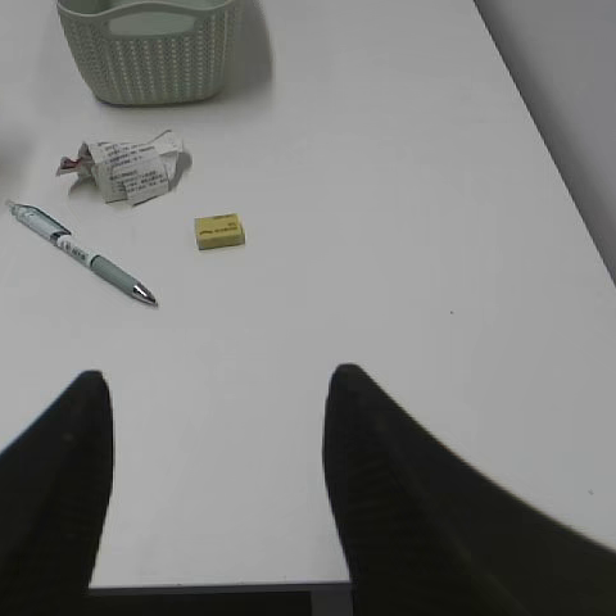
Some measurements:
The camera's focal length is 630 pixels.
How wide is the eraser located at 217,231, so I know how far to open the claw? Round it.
3 cm wide.
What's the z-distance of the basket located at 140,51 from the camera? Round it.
49 cm.
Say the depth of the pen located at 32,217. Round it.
45 cm or so.
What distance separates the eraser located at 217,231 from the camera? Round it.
About 44 cm.
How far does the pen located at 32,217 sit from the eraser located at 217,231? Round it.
About 13 cm, straight-line.
